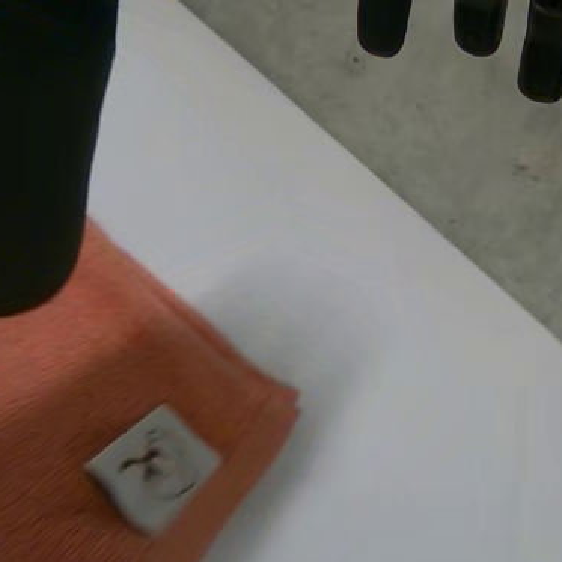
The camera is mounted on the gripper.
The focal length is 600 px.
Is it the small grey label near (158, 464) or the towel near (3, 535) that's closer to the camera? The towel is the nearer one.
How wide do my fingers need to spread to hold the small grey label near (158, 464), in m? 0.043 metres wide.
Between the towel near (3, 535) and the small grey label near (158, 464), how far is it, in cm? About 5.8 centimetres, straight-line.
